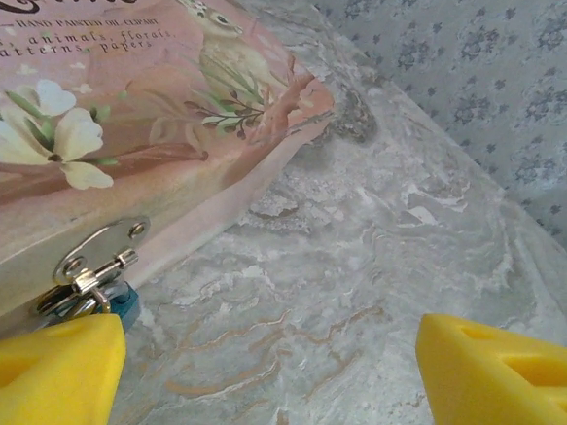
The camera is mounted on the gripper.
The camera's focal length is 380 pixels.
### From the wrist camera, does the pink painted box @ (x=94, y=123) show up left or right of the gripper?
left

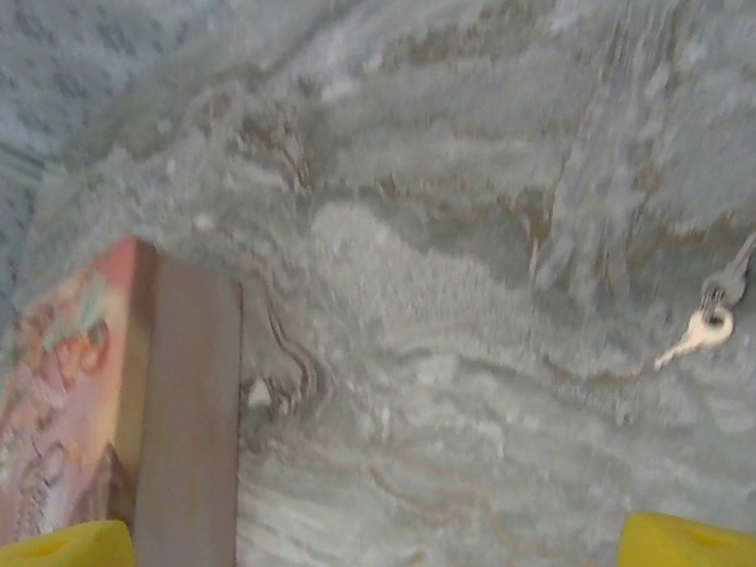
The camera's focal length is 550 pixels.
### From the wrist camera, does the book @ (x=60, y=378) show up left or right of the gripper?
left

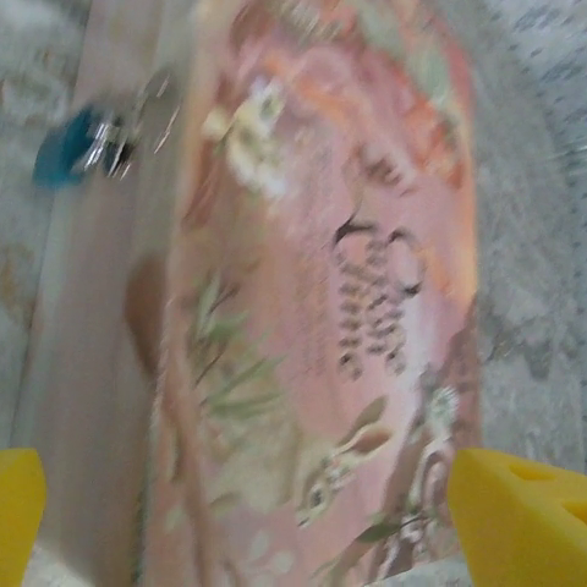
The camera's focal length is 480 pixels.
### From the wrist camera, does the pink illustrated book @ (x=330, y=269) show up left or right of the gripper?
right

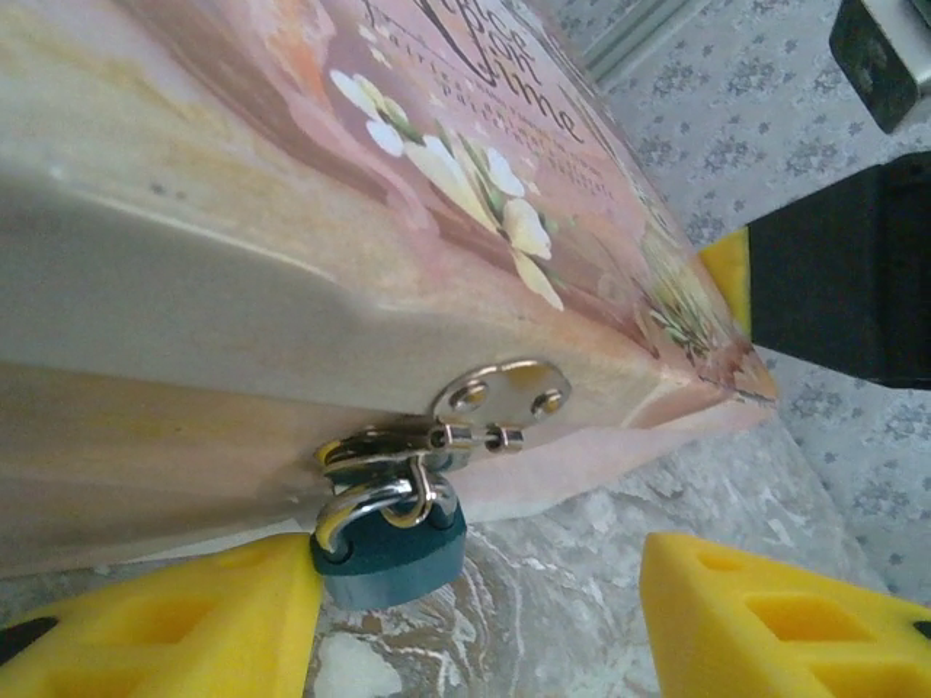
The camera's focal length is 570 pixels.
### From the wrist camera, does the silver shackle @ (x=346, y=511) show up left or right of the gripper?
left

